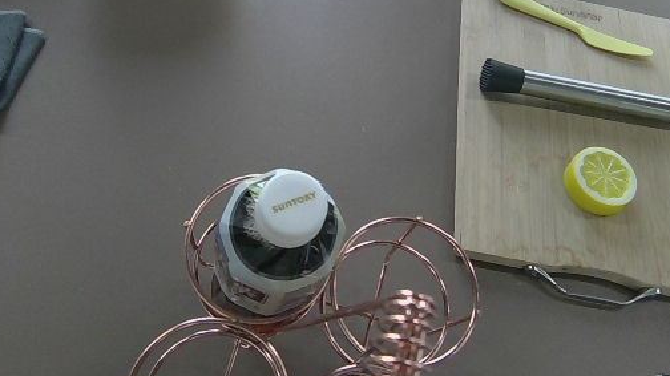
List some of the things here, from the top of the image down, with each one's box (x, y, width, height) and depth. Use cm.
1. yellow lemon: [564, 147, 73, 68]; 53.8 cm
2. bottle with white cap: [215, 169, 131, 147]; 32.2 cm

